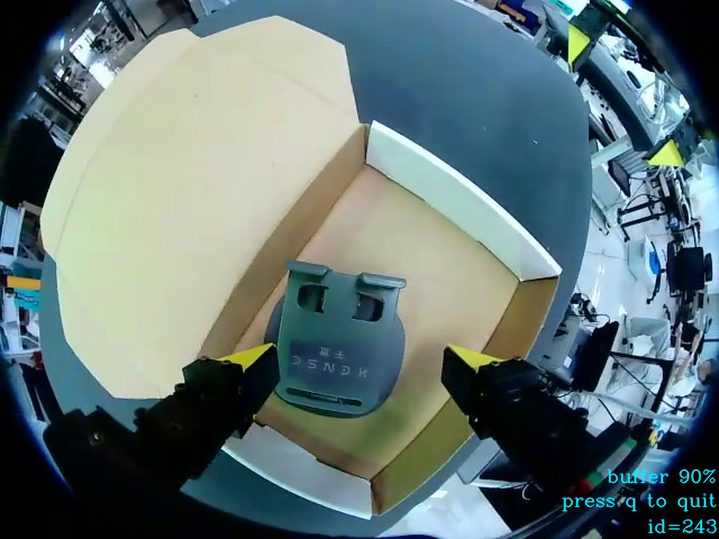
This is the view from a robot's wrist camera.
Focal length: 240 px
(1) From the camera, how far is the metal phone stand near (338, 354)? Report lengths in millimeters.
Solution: Relative to the camera, the metal phone stand near (338, 354) sits at a depth of 109mm.
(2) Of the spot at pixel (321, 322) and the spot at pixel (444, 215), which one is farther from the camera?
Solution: Checking the spot at pixel (444, 215) against the spot at pixel (321, 322), the farther from the camera turns out to be the spot at pixel (444, 215).
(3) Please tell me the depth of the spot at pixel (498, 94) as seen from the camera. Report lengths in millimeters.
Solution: Seen from the camera, the spot at pixel (498, 94) lies at a depth of 161mm.
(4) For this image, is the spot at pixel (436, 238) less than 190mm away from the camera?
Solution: yes
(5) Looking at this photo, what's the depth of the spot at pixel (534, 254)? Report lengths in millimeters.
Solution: The photo places the spot at pixel (534, 254) at a depth of 106mm.
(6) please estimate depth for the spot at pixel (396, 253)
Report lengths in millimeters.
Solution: The camera is separated from the spot at pixel (396, 253) by 137mm.
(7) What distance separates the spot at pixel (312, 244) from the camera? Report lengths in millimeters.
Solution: The spot at pixel (312, 244) has a depth from the camera of 136mm.
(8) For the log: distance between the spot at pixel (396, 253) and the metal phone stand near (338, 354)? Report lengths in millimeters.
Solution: From the spot at pixel (396, 253) to the metal phone stand near (338, 354) it is 66mm.
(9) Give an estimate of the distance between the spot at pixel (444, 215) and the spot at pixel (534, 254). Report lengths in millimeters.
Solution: Straight-line distance, the spot at pixel (444, 215) to the spot at pixel (534, 254): 61mm.
